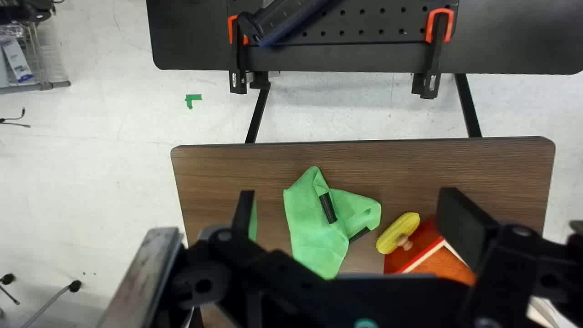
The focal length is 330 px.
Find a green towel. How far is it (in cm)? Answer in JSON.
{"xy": [314, 228], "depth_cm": 57.2}
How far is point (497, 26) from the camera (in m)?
0.458
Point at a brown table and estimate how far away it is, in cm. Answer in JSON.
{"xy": [478, 168], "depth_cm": 50.8}
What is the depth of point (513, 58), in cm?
46.5
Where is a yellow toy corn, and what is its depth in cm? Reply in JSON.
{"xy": [398, 232], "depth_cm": 54.7}
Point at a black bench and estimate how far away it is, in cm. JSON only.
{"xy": [337, 58], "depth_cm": 52.0}
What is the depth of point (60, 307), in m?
2.180
